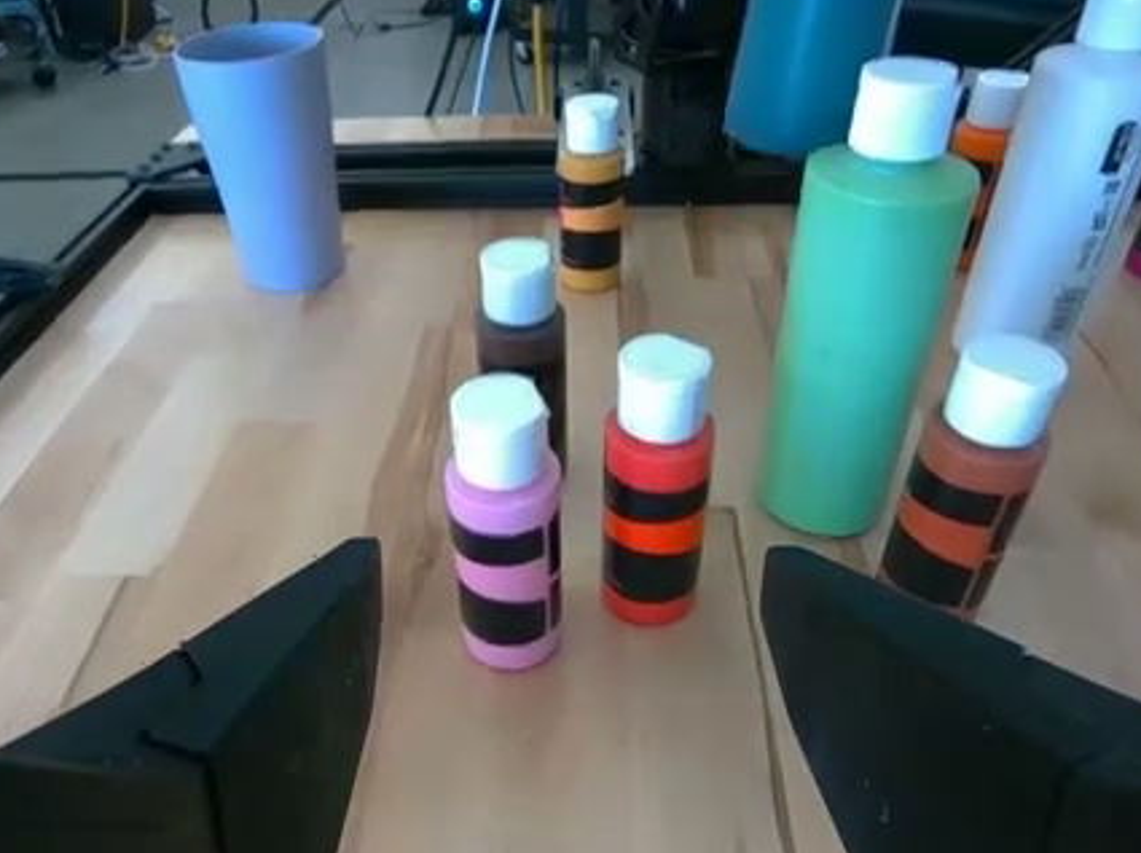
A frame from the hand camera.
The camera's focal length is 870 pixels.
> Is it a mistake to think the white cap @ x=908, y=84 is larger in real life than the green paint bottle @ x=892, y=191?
Yes
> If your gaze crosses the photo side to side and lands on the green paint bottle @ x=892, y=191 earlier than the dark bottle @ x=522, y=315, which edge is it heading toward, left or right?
Left
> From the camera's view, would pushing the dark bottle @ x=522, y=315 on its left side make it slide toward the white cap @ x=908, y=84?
Yes
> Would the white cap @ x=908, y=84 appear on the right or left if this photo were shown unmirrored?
Right
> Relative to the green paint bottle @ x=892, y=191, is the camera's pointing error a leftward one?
Yes
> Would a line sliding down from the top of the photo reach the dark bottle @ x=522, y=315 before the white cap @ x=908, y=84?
No
